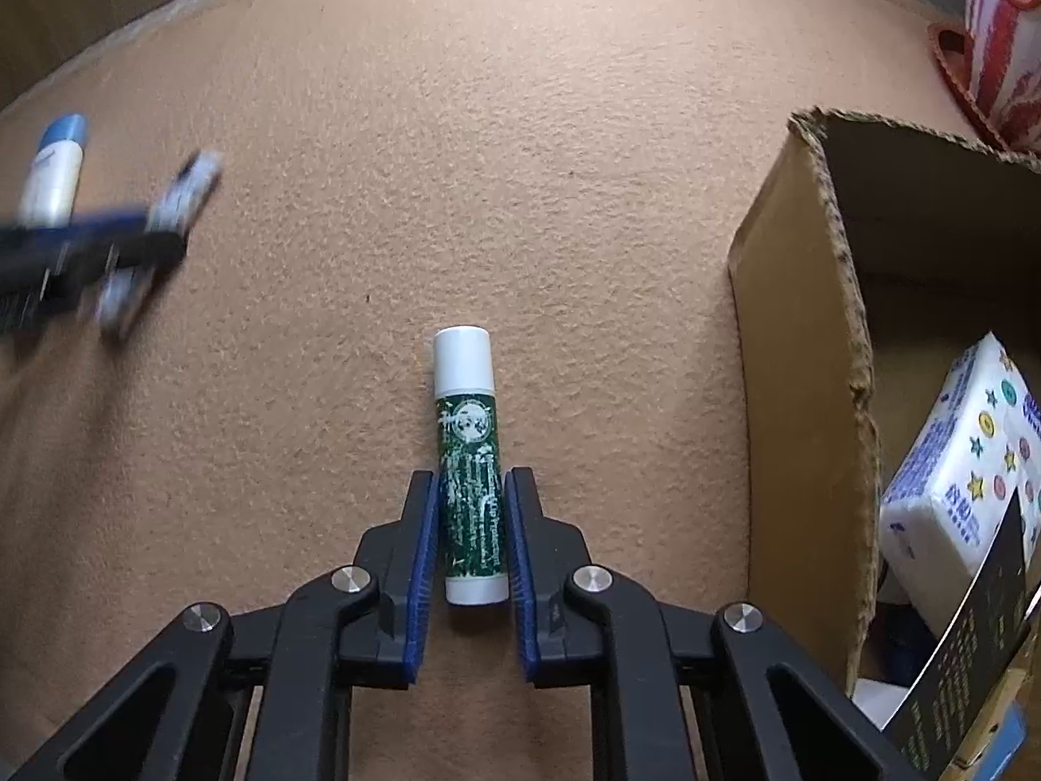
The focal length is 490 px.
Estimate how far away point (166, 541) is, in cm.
19.4
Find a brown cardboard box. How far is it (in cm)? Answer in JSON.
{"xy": [886, 304], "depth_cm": 16.9}
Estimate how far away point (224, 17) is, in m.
0.335
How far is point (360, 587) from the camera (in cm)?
7.6
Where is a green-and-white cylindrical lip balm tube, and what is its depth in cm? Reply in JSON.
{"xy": [469, 473], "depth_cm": 11.6}
